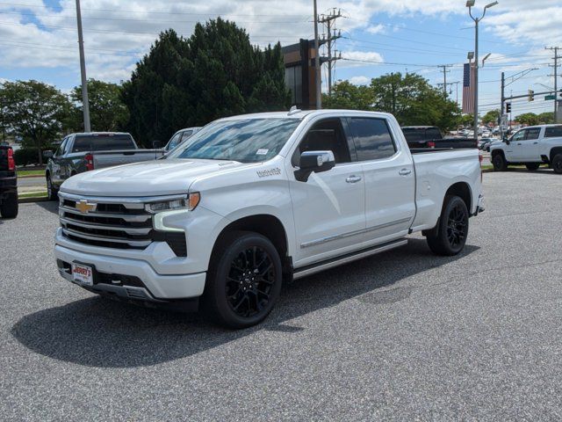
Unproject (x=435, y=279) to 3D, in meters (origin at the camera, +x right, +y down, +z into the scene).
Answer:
(1.72, 0.76, 6.14)

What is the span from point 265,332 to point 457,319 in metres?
1.66

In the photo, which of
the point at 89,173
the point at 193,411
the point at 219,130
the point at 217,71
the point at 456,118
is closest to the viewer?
the point at 193,411

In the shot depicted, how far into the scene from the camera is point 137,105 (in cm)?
3569

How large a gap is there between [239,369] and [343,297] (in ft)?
6.39

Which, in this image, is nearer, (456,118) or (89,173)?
(89,173)

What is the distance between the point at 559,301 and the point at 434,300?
3.78ft

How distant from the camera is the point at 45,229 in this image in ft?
32.8

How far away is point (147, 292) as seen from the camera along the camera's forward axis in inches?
163

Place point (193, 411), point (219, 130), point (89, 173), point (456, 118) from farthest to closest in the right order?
1. point (456, 118)
2. point (219, 130)
3. point (89, 173)
4. point (193, 411)

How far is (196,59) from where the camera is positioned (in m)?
32.5

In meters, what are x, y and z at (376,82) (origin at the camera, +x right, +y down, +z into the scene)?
(10.73, -14.48, 62.09)

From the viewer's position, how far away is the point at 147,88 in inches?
1395

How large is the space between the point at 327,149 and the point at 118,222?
2.34 meters

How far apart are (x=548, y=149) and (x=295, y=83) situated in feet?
89.5

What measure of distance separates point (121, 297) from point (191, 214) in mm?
872

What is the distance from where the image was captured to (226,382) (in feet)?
11.8

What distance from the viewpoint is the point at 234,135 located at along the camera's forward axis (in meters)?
5.57

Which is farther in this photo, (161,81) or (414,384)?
(161,81)

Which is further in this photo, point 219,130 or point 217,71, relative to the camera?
point 217,71

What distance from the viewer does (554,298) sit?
530 cm

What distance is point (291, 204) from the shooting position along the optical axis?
193 inches

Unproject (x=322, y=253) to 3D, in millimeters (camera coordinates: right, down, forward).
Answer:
(403, 411, 5328)
